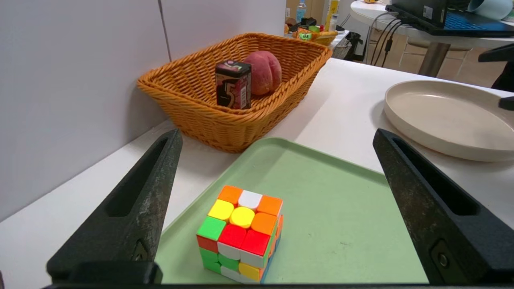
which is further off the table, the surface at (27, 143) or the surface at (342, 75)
The surface at (27, 143)
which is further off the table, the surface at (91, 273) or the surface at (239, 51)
The surface at (91, 273)
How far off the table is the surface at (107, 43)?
Around 138 mm
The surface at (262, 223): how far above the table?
Around 61 mm
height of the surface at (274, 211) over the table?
Around 62 mm
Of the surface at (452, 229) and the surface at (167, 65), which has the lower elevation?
The surface at (167, 65)
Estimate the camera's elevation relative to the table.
Around 239 mm
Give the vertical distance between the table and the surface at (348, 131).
Around 0 mm
